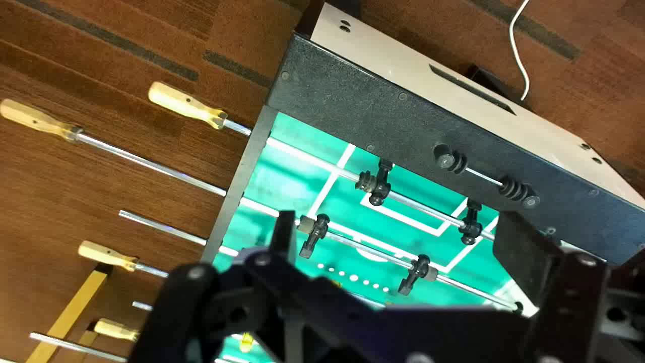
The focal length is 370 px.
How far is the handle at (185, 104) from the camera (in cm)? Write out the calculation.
Actual size ≈ 13.4 cm
Edges: (149, 89), (223, 121)
Size in the image = √((223 - 149)² + (121 - 89)²) = 81 px
Depth = focal length · actual size / size in the image = 370 · 13.4 / 81 = 61.2 cm
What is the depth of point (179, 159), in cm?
207.8
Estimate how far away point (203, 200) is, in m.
2.17
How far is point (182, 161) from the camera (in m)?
2.08
